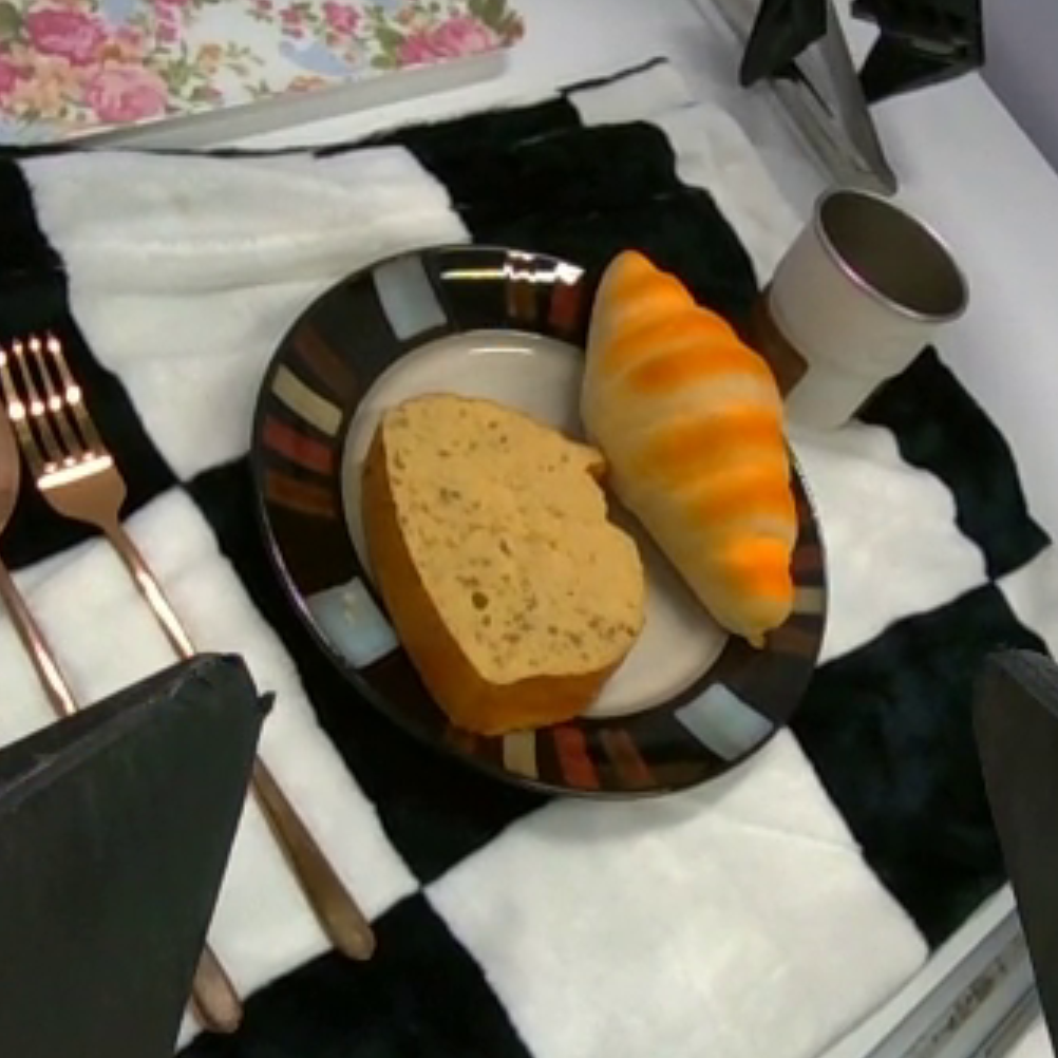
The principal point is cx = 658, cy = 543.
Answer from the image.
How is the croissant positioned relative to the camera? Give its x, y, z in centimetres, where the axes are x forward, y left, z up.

(44.2, -1.1, 4.0)

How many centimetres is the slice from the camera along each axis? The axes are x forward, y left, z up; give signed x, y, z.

(40.5, 4.9, -0.5)

